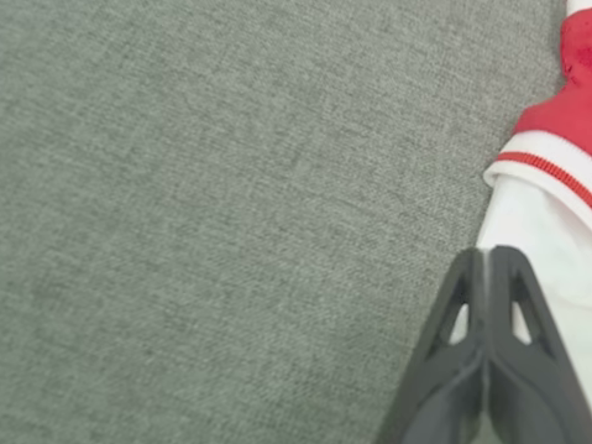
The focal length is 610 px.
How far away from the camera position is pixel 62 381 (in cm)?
13.1

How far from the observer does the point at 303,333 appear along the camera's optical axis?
0.453ft

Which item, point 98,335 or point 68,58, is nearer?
point 98,335

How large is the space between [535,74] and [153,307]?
0.130 m

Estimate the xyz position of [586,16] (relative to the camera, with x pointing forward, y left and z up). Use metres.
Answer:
(0.181, -0.093, 0.069)

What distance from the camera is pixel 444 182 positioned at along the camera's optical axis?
15.8 centimetres

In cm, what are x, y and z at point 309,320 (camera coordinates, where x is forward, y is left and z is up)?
(13.9, -0.3, -2.2)

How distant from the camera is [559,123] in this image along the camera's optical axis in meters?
0.159

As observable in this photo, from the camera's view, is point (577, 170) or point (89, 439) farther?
point (577, 170)

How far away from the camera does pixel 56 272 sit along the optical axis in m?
0.139

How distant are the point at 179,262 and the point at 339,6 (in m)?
0.089

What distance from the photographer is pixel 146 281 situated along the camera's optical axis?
140 mm

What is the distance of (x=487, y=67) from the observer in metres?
0.179

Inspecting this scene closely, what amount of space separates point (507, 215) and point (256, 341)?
0.230 feet

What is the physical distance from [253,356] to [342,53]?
87 millimetres

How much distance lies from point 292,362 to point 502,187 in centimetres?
7.2

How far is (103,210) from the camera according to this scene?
0.145m

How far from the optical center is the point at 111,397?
0.429ft

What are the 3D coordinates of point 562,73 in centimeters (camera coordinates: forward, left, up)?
(18.3, -8.6, 5.0)

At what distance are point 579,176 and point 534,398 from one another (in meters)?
0.102
